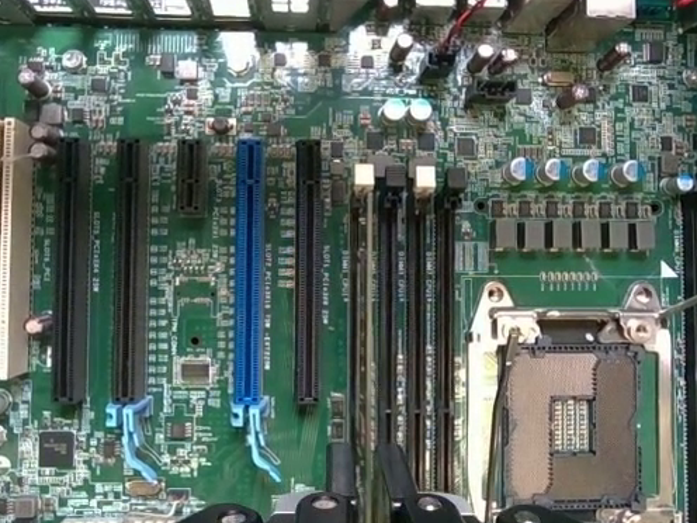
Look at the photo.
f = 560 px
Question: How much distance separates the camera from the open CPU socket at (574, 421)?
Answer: about 0.205 m

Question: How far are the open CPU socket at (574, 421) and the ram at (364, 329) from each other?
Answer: about 0.084 m

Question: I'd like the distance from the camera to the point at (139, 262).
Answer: about 0.192 m

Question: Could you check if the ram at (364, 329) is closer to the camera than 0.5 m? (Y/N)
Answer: Y

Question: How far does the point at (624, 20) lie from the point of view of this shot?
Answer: about 0.183 m

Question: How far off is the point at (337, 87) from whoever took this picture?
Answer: about 0.202 m

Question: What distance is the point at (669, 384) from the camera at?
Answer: about 0.209 m

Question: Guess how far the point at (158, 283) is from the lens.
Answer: about 0.194 m

